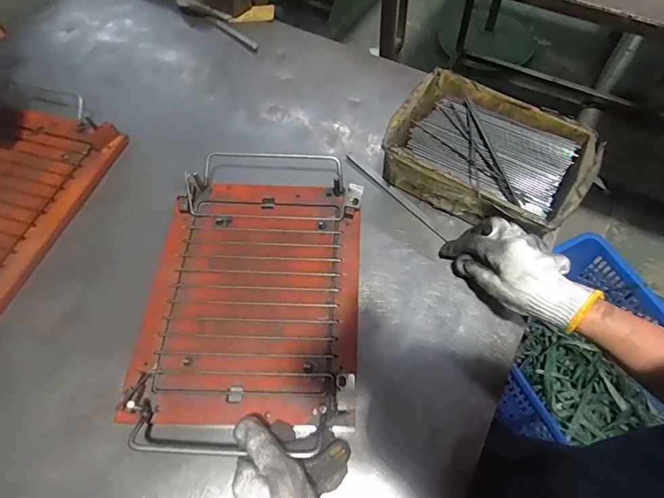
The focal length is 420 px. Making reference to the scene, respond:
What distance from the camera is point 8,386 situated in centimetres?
47.3

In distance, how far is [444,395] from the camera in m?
0.46

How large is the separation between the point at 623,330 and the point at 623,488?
7.30 inches

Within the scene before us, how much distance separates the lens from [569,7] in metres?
0.65

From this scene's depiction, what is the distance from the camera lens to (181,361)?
1.561ft

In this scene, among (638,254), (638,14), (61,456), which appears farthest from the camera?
(638,254)

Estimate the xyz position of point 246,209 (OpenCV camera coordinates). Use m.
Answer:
(-0.111, -0.052, 0.574)

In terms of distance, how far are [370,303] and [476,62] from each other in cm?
141.8

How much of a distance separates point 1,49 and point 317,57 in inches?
20.70

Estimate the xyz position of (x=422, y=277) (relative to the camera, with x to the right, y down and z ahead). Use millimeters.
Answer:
(116, 36, 531)

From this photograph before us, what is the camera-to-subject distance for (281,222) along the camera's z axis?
1.842ft

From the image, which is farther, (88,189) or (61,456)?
(88,189)

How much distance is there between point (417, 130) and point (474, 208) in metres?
0.14

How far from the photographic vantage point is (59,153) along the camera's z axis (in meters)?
0.63

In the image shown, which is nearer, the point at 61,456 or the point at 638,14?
the point at 61,456

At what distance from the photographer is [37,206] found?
58.7 cm

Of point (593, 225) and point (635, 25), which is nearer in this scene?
point (635, 25)

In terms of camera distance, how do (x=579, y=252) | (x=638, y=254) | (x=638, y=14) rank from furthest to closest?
(x=638, y=254)
(x=579, y=252)
(x=638, y=14)

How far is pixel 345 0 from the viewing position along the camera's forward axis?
5.954 ft

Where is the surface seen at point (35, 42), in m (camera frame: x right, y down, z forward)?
(-0.499, -0.350, 0.767)

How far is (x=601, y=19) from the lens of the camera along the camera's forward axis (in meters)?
0.65

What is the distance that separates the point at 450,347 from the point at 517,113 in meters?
0.34

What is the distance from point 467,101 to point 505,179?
137 millimetres
